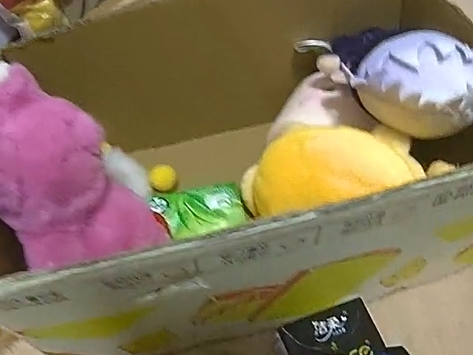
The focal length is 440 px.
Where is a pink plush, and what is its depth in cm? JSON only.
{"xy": [29, 161], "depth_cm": 15.4}
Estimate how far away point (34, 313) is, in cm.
14.8
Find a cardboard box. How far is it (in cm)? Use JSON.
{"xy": [184, 64], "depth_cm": 24.0}
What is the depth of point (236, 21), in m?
0.222
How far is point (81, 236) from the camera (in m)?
0.176
